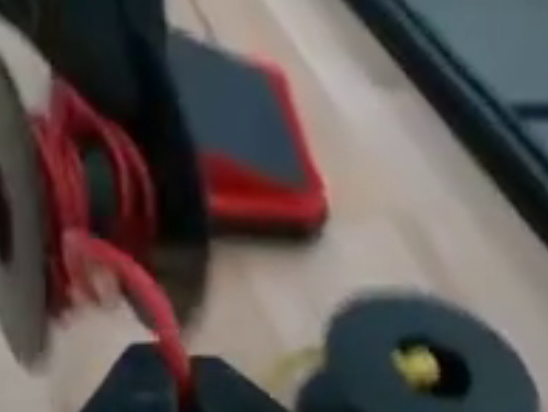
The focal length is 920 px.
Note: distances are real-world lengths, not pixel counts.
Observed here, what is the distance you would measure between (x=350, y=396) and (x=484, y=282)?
0.435 ft

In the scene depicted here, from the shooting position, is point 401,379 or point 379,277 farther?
point 379,277

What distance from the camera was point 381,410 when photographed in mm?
281

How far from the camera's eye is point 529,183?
43.8 cm

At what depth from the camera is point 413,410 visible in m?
0.284

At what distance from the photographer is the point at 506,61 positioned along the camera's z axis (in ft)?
7.551

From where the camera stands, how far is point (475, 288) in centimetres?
39.2

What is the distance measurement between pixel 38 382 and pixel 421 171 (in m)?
0.224

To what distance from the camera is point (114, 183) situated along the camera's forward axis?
185 millimetres

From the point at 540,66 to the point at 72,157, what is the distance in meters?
2.243

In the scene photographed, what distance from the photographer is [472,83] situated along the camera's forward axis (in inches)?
19.31

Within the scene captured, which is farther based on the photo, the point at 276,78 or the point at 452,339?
the point at 276,78

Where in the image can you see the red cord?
[146, 288]

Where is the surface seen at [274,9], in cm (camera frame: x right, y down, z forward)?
(-0.2, -11.3, 54.5)

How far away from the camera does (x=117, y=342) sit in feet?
1.042

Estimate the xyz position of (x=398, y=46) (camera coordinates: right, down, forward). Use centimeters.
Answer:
(6.5, -8.7, 53.0)

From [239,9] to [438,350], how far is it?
28.5 centimetres

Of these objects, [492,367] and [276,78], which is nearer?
[492,367]
